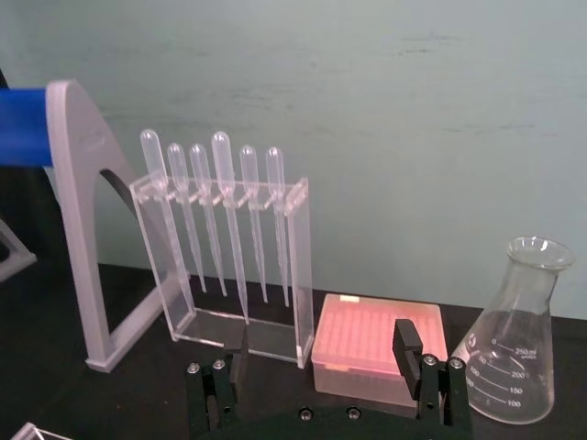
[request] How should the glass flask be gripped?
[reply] Gently but securely, around the neck.
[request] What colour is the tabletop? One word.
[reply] Black
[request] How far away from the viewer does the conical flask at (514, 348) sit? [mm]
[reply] 281 millimeters
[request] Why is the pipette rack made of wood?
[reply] It isn't wood; it's clear plastic.
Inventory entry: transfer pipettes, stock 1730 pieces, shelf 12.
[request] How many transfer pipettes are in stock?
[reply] There are 1730 pieces in stock.
